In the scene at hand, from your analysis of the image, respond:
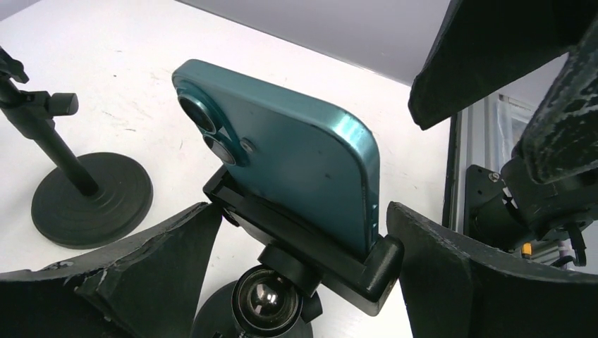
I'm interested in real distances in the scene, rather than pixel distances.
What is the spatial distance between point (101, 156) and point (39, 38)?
10.74 inches

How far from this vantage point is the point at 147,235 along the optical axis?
0.099 m

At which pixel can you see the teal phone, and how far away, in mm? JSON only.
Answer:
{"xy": [282, 148], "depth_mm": 87}

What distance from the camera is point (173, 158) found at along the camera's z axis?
38.5cm

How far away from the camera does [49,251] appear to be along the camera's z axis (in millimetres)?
303

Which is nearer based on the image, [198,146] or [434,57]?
[434,57]

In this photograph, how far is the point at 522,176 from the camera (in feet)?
0.987

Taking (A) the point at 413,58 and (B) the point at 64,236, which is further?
(A) the point at 413,58

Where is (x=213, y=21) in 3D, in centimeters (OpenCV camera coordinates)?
(-16.3, -27.4, 55.2)

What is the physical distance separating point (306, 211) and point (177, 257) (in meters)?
0.048

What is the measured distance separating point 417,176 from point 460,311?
373 mm

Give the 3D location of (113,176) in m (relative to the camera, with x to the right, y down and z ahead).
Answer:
(-0.215, 0.004, 0.344)

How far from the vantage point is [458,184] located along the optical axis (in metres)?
0.432

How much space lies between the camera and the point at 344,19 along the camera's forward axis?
51.2 cm

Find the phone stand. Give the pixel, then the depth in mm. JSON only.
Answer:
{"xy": [317, 257], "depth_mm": 113}

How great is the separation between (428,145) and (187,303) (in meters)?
0.434

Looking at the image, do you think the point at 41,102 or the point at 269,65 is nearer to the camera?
the point at 41,102

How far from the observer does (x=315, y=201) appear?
0.101 m

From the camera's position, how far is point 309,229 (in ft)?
0.387
